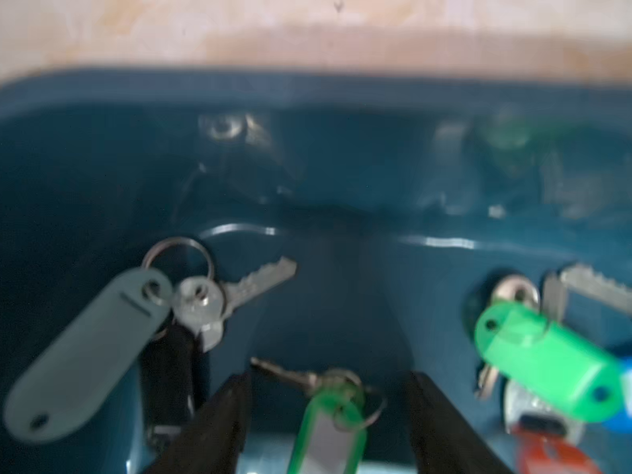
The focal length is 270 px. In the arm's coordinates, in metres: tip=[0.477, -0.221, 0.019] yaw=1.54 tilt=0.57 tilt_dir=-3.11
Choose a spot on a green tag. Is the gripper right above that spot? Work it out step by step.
Green tag: pixel (569, 372)
Where the gripper would land: (324, 387)
Offset right in the image ≈ 0.078 m
Offset up in the image ≈ 0.007 m
Image right, in the arm's axes = (cos(yaw), sin(yaw)) = (cos(1.54), sin(1.54)) = (0.031, 1.000)
Image up, in the arm's axes = (-sin(yaw), cos(yaw)) = (-1.000, 0.031)
Move = offset right × image right + offset up × image up = 0.078 × (0.031, 1.000) + 0.007 × (-1.000, 0.031) = (-0.005, 0.078) m
Goal = tip + move = (0.477, -0.221) + (-0.005, 0.078) = (0.472, -0.143) m
Distance to move = √((-0.005)² + 0.078²) = 0.078 m
Lined up (within 0.02 m)? 0.078 ≥ 0.02, so no
